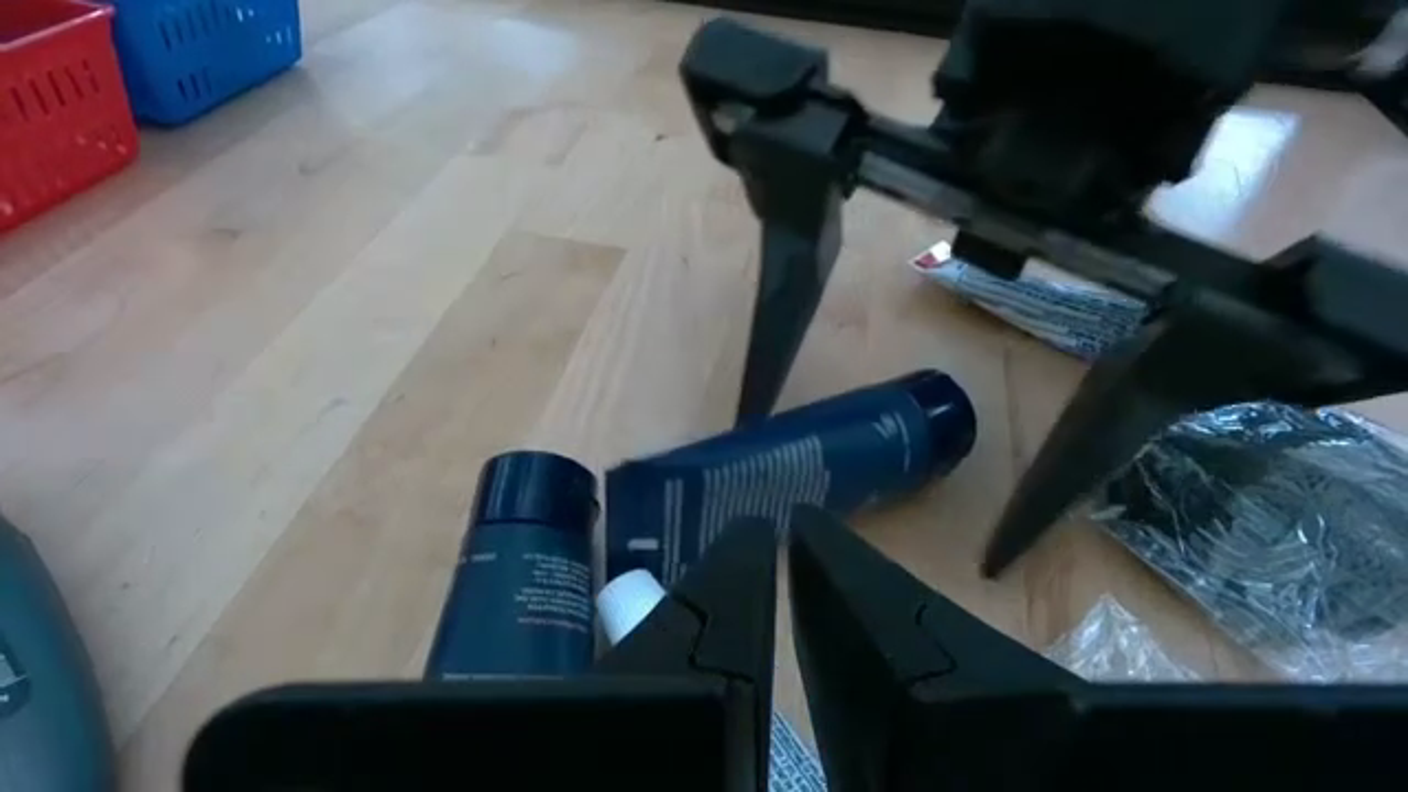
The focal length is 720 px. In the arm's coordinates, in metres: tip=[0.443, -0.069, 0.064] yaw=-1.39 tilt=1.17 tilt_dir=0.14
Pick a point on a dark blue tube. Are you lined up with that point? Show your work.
Dark blue tube: pixel (793, 474)
Spot straight below the gripper: (730, 705)
Gap right in the picture ≈ 0.012 m
Gap up in the picture ≈ 0.044 m
Picture right, in the arm's axes = (cos(yaw), sin(yaw)) = (cos(-1.39), sin(-1.39)) = (0.180, -0.984)
Picture up, in the arm's axes = (-sin(yaw), cos(yaw)) = (0.984, 0.180)
Move = gap right × picture right + gap up × picture up = 0.012 × (0.180, -0.984) + 0.044 × (0.984, 0.180) = (0.045, -0.004) m
Target = tip + move = (0.443, -0.069) + (0.045, -0.004) = (0.488, -0.073) m
Length of the move = √(0.045² + (-0.004)²) = 0.045 m
Lined up (within 0.02 m)? 0.045 ≥ 0.02, so no
